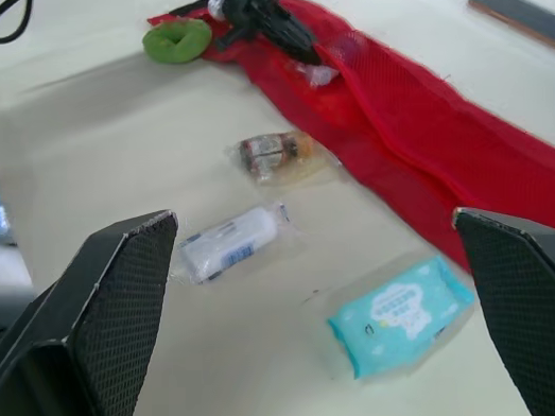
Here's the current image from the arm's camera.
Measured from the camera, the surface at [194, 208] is thirty-three centimetres away.
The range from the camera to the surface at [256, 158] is thirty-four centimetres.
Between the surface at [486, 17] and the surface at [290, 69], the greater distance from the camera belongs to the surface at [486, 17].
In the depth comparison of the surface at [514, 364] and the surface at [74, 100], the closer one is the surface at [514, 364].
